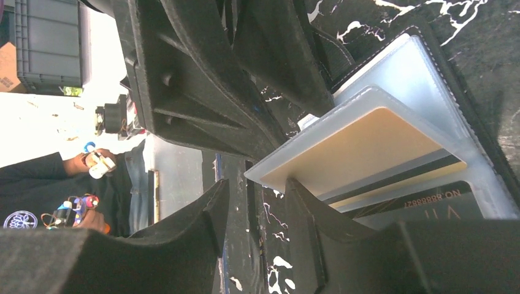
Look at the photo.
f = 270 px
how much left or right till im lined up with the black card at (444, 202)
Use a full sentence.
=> The side offset from the fingertips to the black card at (444, 202) works out to 7.8 centimetres to the right.
